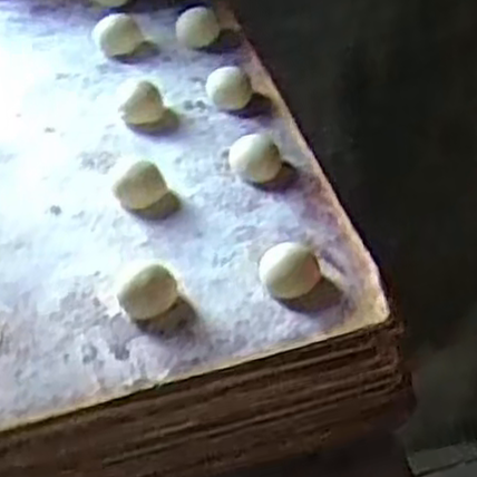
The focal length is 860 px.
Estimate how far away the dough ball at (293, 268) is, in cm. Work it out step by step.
Endpoints: (258, 271), (321, 271)
True size ≈ 3.6 cm
Apparent size = 321 − 258 = 63 px
Distance from the camera = focal length × true size ÷ apparent size = 860 × 3.6 ÷ 63 = 49.1 cm
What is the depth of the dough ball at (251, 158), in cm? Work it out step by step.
Endpoints: (227, 159), (282, 159)
True size ≈ 3.6 cm
Apparent size = 282 − 227 = 55 px
Distance from the camera = focal length × true size ÷ apparent size = 860 × 3.6 ÷ 55 = 56.3 cm
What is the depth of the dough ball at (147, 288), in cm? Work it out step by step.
Endpoints: (120, 306), (175, 277)
True size ≈ 3.5 cm
Apparent size = √((175 − 120)² + (306 − 277)²) = 62 px
Distance from the camera = focal length × true size ÷ apparent size = 860 × 3.5 ÷ 62 = 48.5 cm
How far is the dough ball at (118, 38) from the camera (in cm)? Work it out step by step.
Endpoints: (91, 36), (144, 36)
True size ≈ 4.1 cm
Apparent size = 144 − 91 = 53 px
Distance from the camera = focal length × true size ÷ apparent size = 860 × 4.1 ÷ 53 = 66.5 cm
